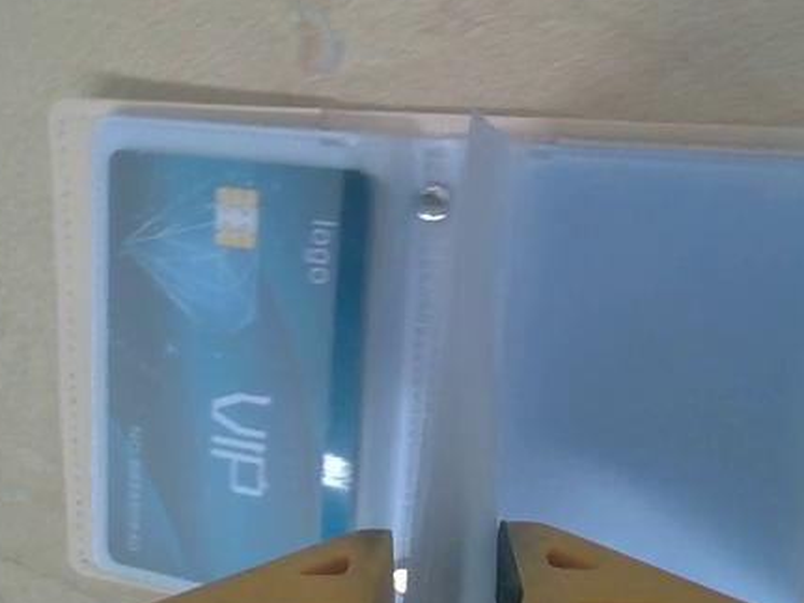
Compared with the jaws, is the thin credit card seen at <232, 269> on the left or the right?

Left

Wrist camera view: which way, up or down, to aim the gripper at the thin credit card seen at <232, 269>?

Up

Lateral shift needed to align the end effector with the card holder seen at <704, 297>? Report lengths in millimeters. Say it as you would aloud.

Right by forty-one millimetres

